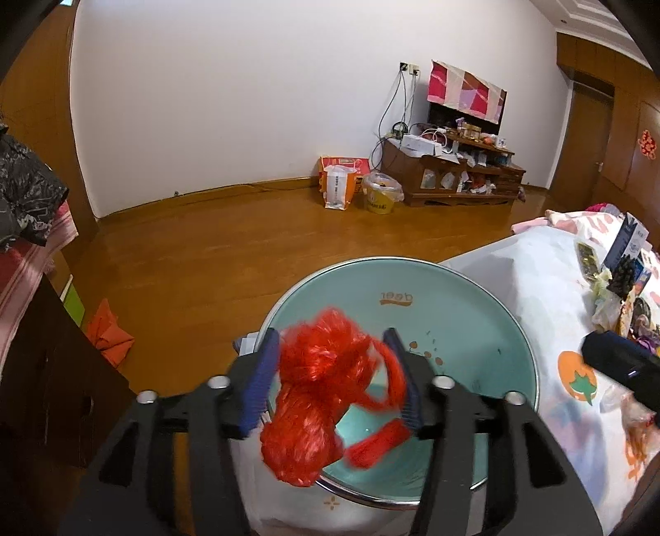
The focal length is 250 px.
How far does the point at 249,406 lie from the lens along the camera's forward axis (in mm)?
70

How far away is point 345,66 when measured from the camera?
4.447 feet

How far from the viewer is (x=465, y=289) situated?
0.23 meters

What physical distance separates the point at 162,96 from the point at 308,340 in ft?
6.19

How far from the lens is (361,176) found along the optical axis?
5.304 ft

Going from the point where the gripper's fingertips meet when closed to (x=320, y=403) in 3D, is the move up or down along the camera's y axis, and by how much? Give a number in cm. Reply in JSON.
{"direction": "down", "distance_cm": 2.2}

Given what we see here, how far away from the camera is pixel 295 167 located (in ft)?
5.84

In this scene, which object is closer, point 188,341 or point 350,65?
point 188,341

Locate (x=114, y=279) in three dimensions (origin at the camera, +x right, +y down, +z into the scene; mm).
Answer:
(-1162, 45, 1005)

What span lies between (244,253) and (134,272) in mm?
640

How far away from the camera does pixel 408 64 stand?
141.2cm

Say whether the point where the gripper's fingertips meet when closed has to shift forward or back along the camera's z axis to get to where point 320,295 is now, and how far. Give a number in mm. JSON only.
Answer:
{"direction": "forward", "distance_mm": 107}

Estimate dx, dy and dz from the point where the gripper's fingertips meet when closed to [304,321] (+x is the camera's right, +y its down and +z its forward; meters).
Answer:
(-0.023, 0.012, 0.102)

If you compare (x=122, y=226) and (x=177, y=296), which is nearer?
(x=177, y=296)

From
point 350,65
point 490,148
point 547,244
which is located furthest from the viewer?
point 490,148

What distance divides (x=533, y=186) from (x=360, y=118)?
2.97 meters

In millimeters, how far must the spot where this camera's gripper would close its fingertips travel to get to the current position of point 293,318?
88

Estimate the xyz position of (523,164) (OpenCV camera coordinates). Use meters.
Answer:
(2.490, -1.372, 2.366)

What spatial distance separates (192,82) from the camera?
112.5cm

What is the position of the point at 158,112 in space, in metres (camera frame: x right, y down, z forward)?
(-1.146, -1.060, 1.159)

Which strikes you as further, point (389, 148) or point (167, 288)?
point (389, 148)

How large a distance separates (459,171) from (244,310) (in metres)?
1.76

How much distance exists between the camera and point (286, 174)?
180.1cm

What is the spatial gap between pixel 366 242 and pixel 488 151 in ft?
5.04

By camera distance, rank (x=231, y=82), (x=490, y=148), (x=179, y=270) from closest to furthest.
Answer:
1. (x=179, y=270)
2. (x=231, y=82)
3. (x=490, y=148)

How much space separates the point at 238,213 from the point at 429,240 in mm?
1209

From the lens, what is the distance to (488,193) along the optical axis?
190.2 cm
